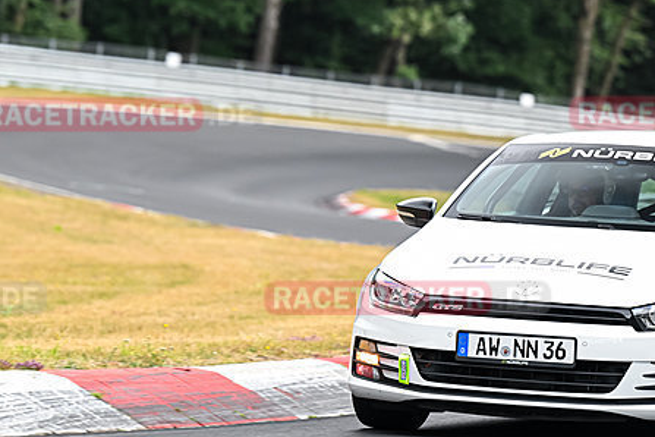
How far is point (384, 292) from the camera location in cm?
1791

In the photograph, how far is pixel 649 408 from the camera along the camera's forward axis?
16.9m

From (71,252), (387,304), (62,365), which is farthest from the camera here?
(71,252)

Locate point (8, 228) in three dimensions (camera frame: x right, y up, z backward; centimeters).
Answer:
(-428, -13, -5021)

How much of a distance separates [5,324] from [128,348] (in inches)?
242

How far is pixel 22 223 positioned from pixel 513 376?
1356 inches

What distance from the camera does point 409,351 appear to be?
57.5 ft

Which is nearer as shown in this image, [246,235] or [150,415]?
[150,415]

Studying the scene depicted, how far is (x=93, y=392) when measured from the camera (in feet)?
61.8

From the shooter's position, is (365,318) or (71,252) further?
(71,252)

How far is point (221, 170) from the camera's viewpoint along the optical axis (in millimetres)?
66616

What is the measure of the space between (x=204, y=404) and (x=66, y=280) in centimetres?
2037

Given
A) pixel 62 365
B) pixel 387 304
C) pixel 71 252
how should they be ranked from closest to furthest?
pixel 387 304 → pixel 62 365 → pixel 71 252

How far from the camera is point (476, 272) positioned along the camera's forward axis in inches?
689

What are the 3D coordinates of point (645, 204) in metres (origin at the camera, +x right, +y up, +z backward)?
(1.65, 0.07, -19.38)

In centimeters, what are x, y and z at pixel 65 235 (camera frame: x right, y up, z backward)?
(-344, -22, -4913)

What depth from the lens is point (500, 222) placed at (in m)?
19.1

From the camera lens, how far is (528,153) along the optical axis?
20321 mm

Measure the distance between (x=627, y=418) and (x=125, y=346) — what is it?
7.80 metres

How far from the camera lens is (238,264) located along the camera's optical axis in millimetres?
43269

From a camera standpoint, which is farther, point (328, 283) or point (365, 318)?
point (328, 283)

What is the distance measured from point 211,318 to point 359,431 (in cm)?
1308

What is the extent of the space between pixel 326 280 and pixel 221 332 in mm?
10983
